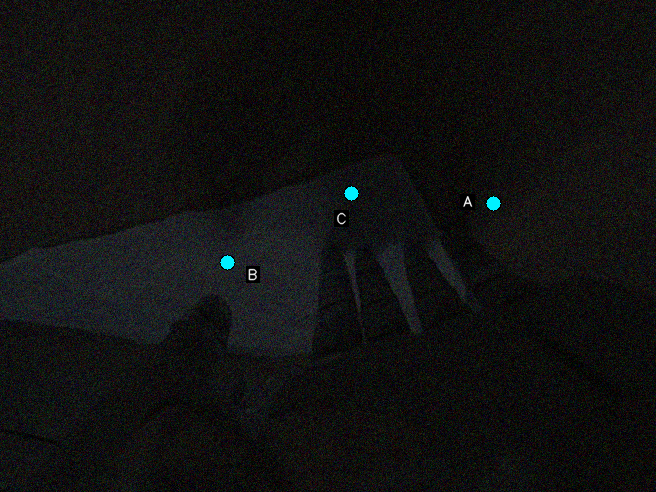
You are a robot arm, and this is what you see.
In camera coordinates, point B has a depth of 8.6 inches.
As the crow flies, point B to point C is 4.0 inches.
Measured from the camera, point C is 5.9 inches away.
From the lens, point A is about 6.5 inches away.
